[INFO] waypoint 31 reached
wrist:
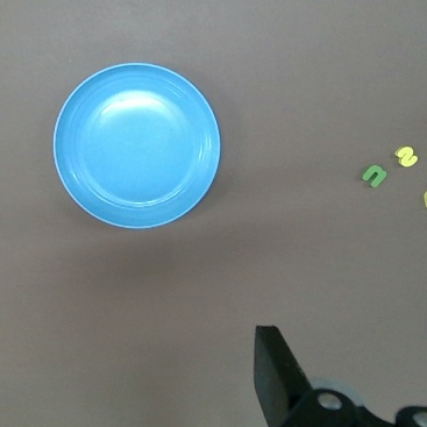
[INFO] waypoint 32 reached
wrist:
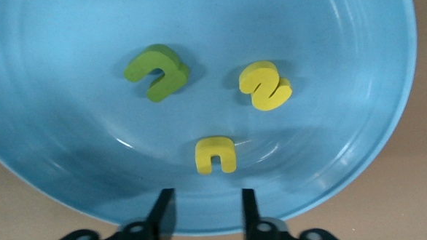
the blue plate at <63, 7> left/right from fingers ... left 6 centimetres
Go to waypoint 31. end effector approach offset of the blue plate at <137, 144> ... 39 centimetres
